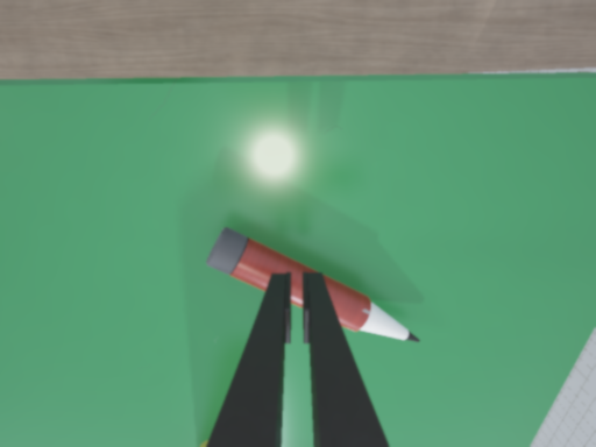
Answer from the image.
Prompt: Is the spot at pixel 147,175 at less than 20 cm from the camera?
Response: Yes.

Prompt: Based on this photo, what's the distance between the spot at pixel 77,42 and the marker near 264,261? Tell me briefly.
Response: Around 92.4 cm, point to point.

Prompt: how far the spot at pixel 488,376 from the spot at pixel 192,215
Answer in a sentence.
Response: I'd say 19.2 cm.

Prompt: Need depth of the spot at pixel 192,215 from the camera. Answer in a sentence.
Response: It's 12.8 cm away.

